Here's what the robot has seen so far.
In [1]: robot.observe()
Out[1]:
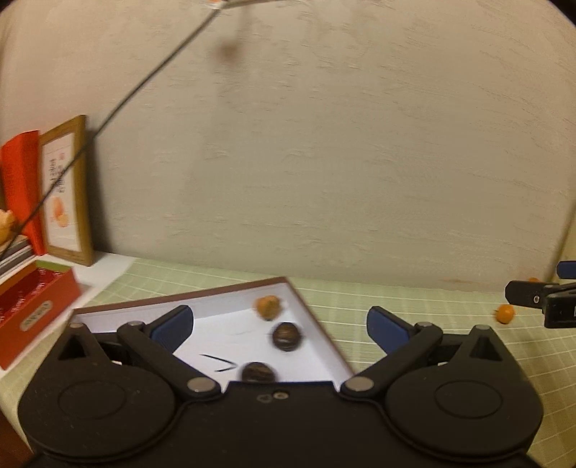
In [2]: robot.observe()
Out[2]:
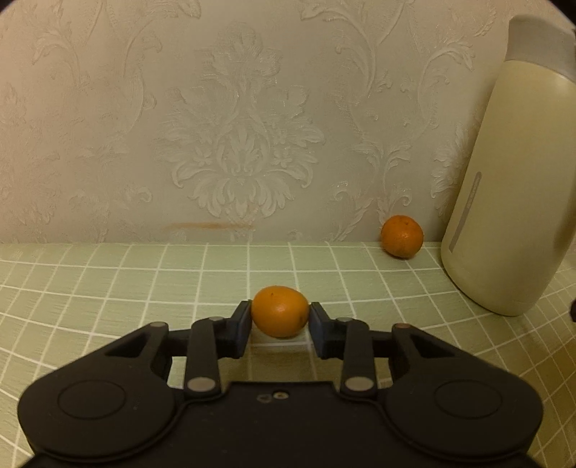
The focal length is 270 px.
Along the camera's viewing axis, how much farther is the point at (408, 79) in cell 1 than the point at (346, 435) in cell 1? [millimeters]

~273 mm

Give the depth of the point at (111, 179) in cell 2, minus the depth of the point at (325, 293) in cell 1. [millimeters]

-206 mm

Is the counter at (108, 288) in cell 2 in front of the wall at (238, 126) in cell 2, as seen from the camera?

Yes

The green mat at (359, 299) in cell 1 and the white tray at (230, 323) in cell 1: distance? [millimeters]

~200 mm

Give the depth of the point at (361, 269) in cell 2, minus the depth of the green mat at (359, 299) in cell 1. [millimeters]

-174 mm

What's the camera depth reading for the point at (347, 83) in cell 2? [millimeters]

~195 mm

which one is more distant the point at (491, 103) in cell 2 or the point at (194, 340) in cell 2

The point at (491, 103) in cell 2

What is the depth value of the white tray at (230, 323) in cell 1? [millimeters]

~356 mm

